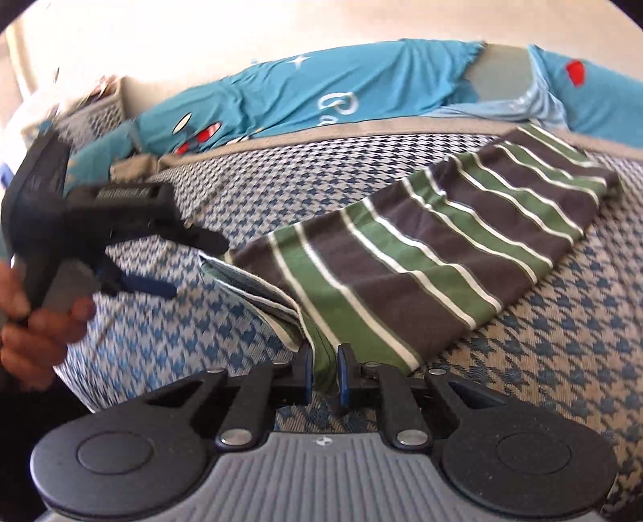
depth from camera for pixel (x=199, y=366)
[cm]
21
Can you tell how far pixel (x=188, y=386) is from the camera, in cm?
8
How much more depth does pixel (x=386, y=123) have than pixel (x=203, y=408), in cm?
38
